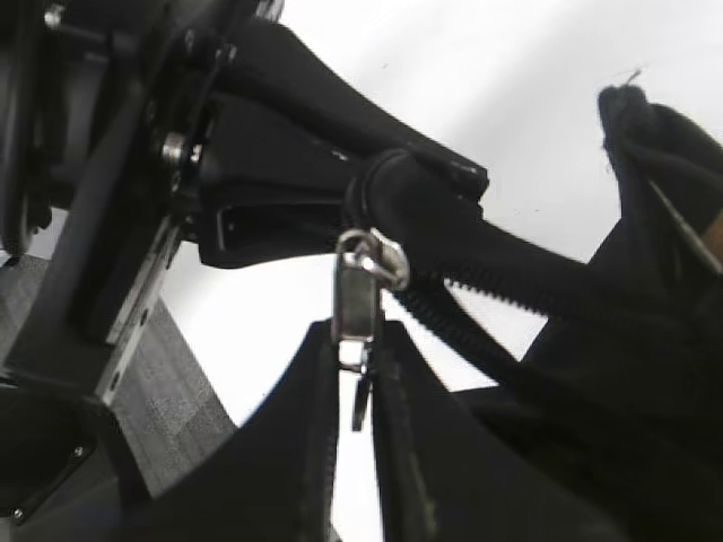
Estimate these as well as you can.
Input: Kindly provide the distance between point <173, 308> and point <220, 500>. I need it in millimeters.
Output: Roughly 408 mm.
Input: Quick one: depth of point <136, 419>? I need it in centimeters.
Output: Approximately 137.5 cm.
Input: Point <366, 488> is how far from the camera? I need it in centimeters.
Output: I'd say 33.9 cm.
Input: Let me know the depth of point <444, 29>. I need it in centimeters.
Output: 38.4 cm or so.
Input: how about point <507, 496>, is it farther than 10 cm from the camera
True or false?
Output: False
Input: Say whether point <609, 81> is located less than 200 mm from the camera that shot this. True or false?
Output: False
